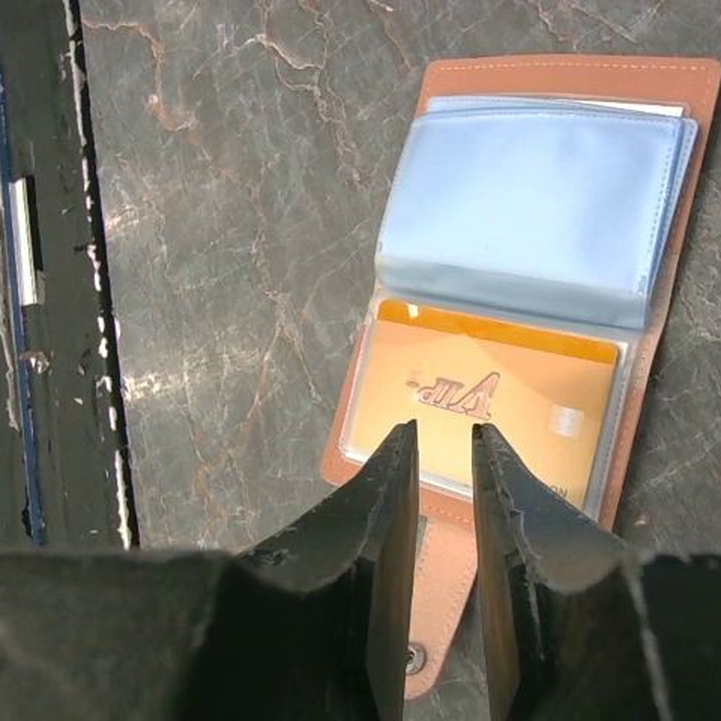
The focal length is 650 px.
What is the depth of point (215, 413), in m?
0.273
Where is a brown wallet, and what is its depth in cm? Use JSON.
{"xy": [676, 81], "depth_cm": 19.4}
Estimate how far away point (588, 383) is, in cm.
19.5
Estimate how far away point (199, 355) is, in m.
0.279
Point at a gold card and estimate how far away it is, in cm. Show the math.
Position in the image: (460, 368)
Opposite edges: (462, 491), (495, 320)
Span in the image = √((495 − 462)² + (491 − 320)²) = 174 px
Physical span ≈ 5.6 cm
Distance from the camera = focal length × physical span ÷ span in the image = 650 × 5.6 ÷ 174 = 20.9 cm
